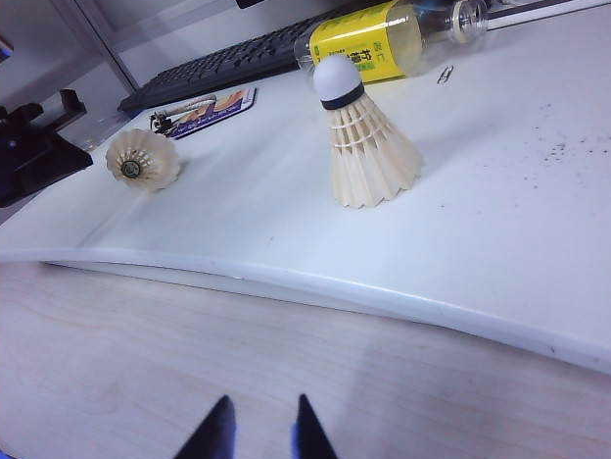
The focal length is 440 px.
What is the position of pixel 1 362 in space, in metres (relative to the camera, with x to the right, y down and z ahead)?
(-0.293, 0.128, 0.432)

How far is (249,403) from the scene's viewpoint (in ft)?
0.899

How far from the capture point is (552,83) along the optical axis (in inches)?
11.46

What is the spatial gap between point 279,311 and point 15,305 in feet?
1.227

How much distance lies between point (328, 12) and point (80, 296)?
1.572 feet

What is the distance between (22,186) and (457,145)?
33.5cm

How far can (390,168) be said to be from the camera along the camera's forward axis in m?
0.264

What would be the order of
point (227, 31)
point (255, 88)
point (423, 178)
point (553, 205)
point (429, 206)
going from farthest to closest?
point (227, 31) > point (255, 88) > point (423, 178) > point (429, 206) > point (553, 205)

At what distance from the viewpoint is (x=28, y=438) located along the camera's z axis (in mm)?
333

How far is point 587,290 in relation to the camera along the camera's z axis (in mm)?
174

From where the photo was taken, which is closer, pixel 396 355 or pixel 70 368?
pixel 396 355

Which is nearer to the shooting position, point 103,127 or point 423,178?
point 423,178

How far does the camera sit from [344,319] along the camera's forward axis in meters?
0.290

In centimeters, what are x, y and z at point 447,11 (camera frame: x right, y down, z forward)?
(11.5, -17.6, 36.0)

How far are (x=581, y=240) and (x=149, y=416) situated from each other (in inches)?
10.86

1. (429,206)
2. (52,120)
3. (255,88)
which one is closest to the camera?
(429,206)

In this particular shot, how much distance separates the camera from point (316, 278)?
250mm

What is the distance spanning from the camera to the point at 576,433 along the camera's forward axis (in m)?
0.187

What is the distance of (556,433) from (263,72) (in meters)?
0.510

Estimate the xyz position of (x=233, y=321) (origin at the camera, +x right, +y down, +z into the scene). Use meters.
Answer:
(-0.054, 0.069, 0.336)

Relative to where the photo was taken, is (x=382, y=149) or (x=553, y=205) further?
(x=382, y=149)

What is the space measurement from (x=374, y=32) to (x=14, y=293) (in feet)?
1.665

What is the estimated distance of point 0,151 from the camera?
0.326 metres
